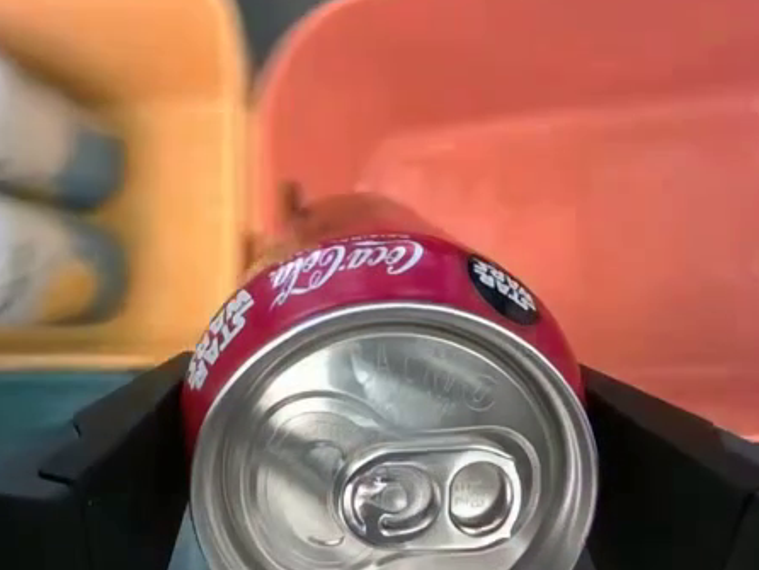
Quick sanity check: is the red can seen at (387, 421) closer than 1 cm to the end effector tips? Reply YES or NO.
NO.
